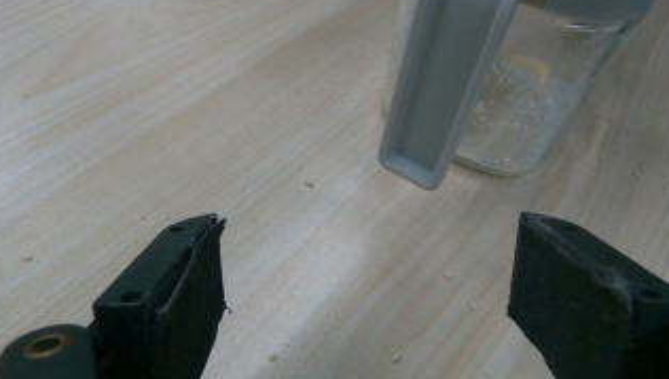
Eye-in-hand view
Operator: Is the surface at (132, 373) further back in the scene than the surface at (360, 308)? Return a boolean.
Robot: false
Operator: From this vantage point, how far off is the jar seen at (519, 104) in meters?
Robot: 0.153 metres
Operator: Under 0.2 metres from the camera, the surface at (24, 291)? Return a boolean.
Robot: true
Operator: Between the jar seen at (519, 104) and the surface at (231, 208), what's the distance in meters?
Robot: 0.104 metres
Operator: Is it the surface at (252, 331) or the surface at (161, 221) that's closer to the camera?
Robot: the surface at (252, 331)
